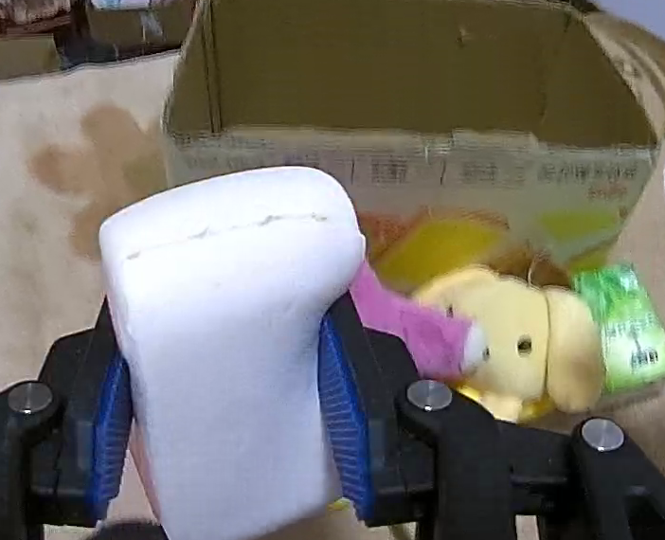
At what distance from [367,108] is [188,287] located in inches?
12.72

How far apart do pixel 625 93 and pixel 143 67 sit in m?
0.36

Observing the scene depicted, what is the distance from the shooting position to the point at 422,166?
0.804 feet

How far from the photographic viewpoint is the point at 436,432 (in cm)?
7.8

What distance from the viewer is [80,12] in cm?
110.4

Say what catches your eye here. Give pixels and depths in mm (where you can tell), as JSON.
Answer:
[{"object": "open cardboard box", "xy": [410, 125], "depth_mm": 404}, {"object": "green packet", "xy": [627, 336], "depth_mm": 281}, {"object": "pink plush", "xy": [402, 324]}, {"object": "yellow dog plush", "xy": [516, 342], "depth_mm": 245}]

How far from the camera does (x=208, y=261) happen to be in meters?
0.09

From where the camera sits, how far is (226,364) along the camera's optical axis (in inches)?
3.81

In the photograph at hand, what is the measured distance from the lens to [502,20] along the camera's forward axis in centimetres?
33.9

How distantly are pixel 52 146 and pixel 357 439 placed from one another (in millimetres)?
370

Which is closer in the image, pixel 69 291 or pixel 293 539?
pixel 293 539

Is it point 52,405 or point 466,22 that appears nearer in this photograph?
point 52,405

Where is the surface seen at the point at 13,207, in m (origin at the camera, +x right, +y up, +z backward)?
(-0.204, 0.033, -0.336)

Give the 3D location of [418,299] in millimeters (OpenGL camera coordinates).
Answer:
(44, -16, -298)

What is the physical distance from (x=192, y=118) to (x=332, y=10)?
113 millimetres

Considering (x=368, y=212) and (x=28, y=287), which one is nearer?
(x=368, y=212)

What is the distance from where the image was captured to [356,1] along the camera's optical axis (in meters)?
0.33

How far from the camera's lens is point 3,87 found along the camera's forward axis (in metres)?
0.41
